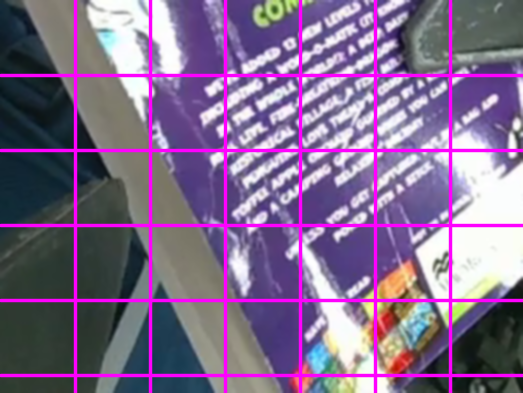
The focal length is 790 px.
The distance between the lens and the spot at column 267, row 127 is 20 centimeters.
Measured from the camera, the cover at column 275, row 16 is 19 centimeters away.
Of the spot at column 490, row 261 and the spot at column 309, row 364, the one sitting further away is the spot at column 490, row 261.
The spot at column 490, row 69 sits 23 centimeters from the camera.
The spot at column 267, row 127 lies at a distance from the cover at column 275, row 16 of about 3 centimeters.
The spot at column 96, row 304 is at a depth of 14 centimeters.
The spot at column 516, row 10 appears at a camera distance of 22 centimeters.
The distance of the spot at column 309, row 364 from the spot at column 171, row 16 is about 9 centimeters.
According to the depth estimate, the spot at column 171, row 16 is 18 centimeters from the camera.
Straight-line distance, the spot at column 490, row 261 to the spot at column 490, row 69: 6 centimeters.
